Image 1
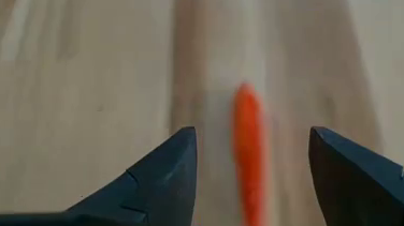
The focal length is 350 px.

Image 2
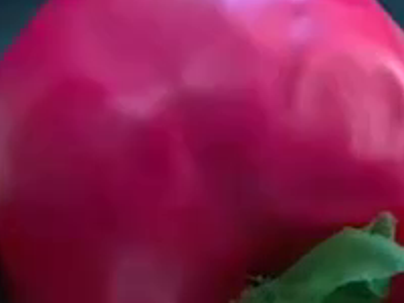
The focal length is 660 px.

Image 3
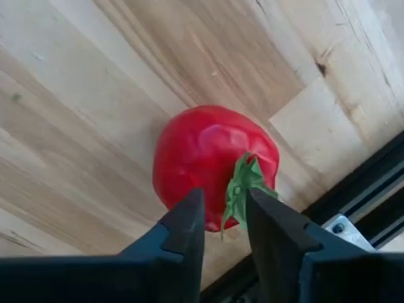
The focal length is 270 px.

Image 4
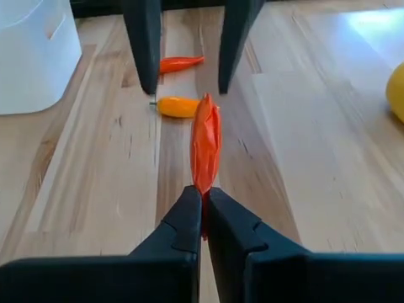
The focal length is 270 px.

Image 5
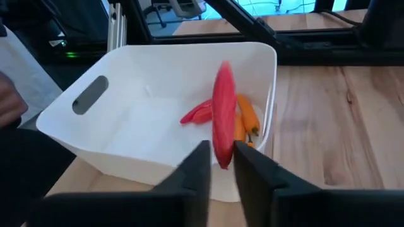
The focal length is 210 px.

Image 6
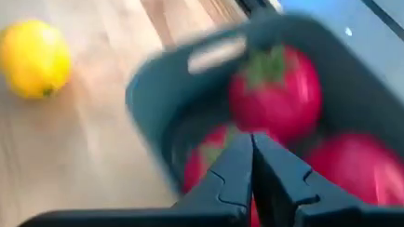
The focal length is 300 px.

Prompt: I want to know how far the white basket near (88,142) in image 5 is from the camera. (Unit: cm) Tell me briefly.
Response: Depth: 22.4 centimetres.

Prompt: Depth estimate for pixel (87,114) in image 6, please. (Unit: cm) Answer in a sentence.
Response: It's 24.3 centimetres away.

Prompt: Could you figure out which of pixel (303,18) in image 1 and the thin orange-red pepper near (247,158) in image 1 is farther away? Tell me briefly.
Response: Pixel (303,18) in image 1.

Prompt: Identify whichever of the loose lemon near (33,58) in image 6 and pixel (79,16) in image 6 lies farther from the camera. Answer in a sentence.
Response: My answer is pixel (79,16) in image 6.

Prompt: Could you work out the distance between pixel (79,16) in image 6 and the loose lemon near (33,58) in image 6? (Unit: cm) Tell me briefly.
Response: Somewhere around 9.1 centimetres.

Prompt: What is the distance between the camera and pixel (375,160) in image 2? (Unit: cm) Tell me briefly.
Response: Depth: 7.4 centimetres.

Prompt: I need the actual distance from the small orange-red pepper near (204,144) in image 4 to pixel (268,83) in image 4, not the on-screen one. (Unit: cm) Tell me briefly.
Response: Roughly 18.1 centimetres.

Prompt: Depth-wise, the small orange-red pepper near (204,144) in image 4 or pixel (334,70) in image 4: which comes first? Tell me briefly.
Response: Going with the small orange-red pepper near (204,144) in image 4.

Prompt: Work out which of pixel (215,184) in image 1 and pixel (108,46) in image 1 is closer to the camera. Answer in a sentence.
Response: It looks like pixel (215,184) in image 1 is nearer.

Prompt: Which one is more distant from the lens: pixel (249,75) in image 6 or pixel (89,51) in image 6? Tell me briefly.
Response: Looks like pixel (89,51) in image 6.

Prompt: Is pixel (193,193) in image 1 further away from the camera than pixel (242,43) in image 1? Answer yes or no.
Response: no

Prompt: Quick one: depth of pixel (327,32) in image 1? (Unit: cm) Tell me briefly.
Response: Depth: 15.9 centimetres.

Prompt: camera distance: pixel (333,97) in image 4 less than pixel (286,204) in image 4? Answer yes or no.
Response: no

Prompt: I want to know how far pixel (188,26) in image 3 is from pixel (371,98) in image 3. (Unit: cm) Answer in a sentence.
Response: That's roughly 14.1 centimetres.

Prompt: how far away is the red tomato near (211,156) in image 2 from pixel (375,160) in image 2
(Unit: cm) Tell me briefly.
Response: 1.8 centimetres or so.

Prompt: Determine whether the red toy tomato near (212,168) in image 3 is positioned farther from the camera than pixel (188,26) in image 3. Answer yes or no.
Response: no

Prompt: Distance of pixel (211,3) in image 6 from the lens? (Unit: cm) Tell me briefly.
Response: Looks like 31.1 centimetres.

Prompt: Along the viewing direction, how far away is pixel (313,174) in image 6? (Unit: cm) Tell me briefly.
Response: Looks like 7.2 centimetres.

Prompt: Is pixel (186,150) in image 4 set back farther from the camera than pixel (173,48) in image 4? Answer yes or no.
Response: no

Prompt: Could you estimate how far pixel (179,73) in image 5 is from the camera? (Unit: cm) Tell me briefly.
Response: Looks like 25.2 centimetres.

